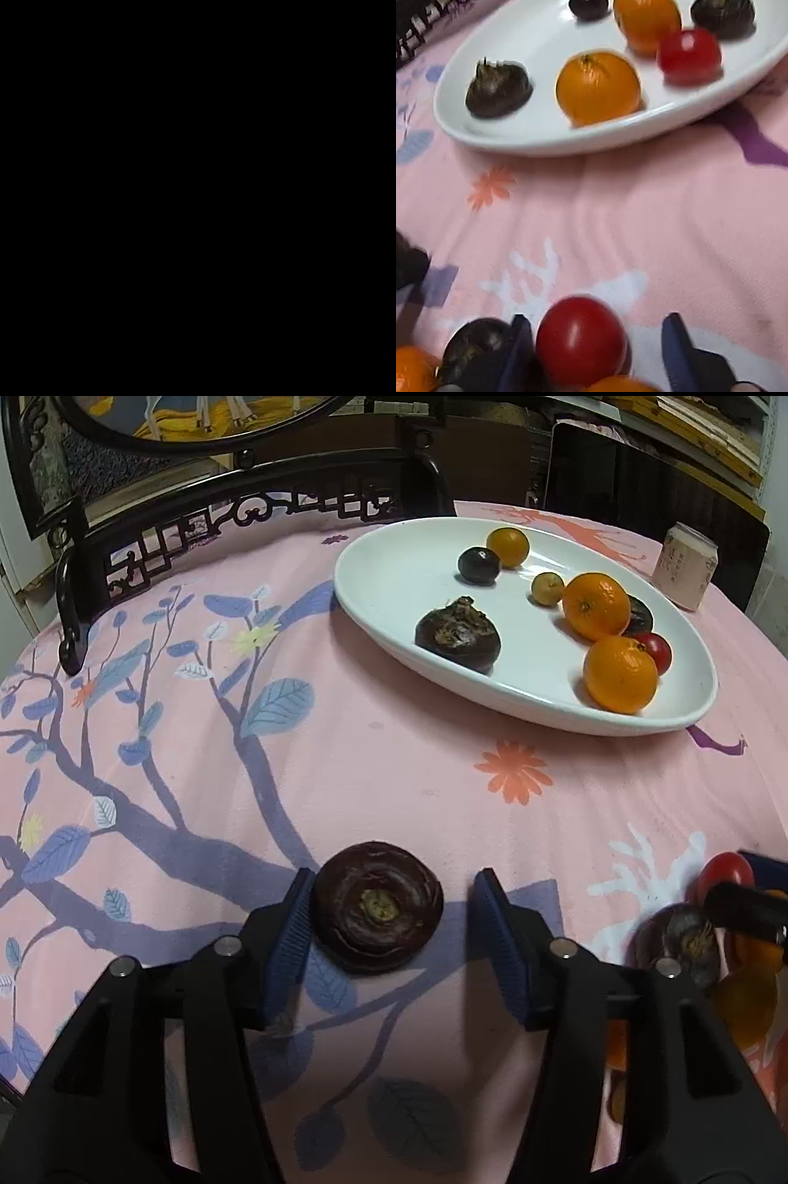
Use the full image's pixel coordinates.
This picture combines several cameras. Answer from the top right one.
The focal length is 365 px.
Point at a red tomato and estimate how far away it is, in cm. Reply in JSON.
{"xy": [581, 340], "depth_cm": 11.0}
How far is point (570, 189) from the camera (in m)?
0.174
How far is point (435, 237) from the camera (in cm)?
19.8
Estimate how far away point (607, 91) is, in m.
0.154
